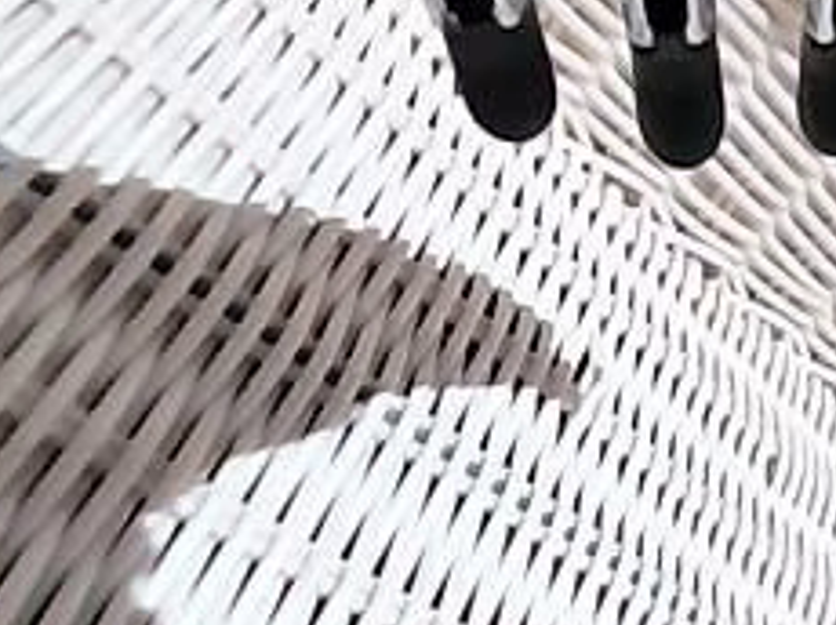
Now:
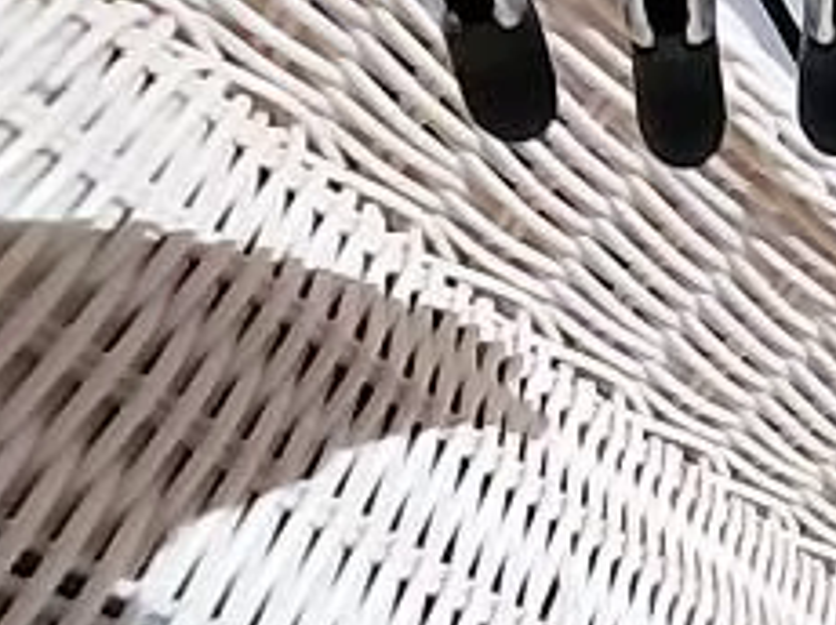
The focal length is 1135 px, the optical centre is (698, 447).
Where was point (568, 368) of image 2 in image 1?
[598, 173]
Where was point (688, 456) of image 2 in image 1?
[708, 271]
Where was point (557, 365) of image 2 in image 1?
[588, 168]
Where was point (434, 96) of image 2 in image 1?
out of view
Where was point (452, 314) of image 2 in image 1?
hidden
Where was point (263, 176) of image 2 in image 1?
out of view
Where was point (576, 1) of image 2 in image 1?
out of view
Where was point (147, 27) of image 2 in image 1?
out of view
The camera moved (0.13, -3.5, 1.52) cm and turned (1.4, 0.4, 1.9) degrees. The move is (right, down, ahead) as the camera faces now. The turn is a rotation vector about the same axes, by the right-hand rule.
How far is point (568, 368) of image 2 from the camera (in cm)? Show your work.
In image 1: (598, 173)
Lens distortion: small
Without the rotation = (598, 173) rotated by (-1.4, -0.4, -1.9) degrees = (582, 206)
Shift in y = 206 − 368 = -162 px
Pixels from centre = 206 − 447 = -241 px
Depth = (focal length × move down − pixels from centre × move ahead) / shift = (1135 × (-3.5) − (-241) × 1.52) / (-162) = (-3972.5 − (-366.32)) / (-162) = -3606.18 / (-162) = 22.3 cm
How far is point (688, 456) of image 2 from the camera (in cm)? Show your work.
In image 1: (708, 271)
Lens distortion: small
Without the rotation = (708, 271) rotated by (-1.4, -0.4, -1.9) degrees = (695, 299)
Shift in y = 299 − 456 = -157 px
Pixels from centre = 299 − 447 = -148 px
Depth = (focal length × move down − pixels from centre × move ahead) / shift = (1135 × (-3.5) − (-148) × 1.52) / (-157) = (-3972.5 − (-224.96)) / (-157) = -3747.54 / (-157) = 23.9 cm
